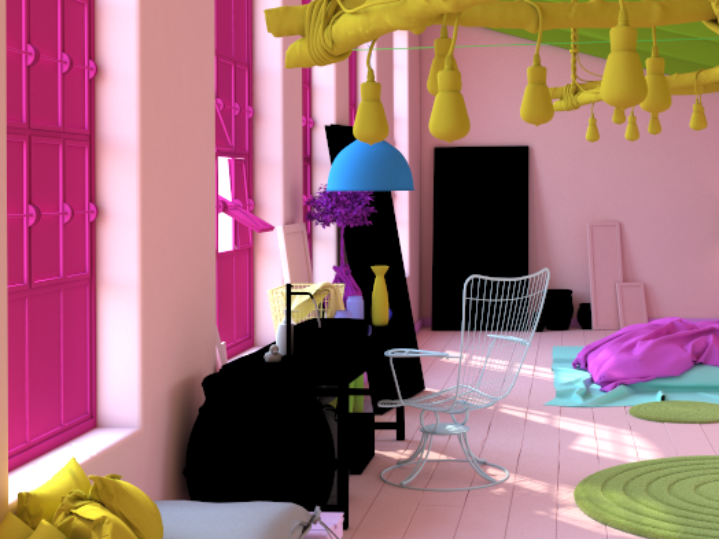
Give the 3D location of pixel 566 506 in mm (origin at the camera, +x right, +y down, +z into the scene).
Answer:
(1106, 1267, 6533)

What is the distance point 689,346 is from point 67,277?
21.0ft

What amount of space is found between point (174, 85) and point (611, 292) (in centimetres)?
960

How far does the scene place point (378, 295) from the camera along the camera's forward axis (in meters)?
7.92

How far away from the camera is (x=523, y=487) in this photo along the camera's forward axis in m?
6.96

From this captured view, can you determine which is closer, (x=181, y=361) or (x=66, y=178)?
(x=66, y=178)

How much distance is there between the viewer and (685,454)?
7678mm

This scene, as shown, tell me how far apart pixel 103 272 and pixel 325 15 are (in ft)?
7.06

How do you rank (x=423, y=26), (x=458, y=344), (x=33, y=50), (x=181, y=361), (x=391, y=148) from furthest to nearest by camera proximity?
(x=458, y=344) → (x=391, y=148) → (x=181, y=361) → (x=33, y=50) → (x=423, y=26)

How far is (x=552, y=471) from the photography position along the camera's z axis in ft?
24.1

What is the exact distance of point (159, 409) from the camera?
5.50 m

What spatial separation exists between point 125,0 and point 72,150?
68 cm

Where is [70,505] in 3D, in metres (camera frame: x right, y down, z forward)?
(-0.88, 0.72, 3.91)

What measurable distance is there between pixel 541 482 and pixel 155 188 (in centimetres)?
302

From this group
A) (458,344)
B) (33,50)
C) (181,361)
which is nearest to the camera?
(33,50)

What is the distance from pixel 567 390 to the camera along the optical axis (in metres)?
9.80

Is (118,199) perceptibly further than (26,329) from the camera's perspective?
Yes

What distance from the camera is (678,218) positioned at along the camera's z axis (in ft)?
47.0

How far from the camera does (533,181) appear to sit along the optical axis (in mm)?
14608

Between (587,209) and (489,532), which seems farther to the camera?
(587,209)

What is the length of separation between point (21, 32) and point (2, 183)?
2.82 feet

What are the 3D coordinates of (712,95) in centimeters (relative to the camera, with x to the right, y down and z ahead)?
(422, -208, 1417)

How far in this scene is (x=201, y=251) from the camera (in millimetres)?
6060
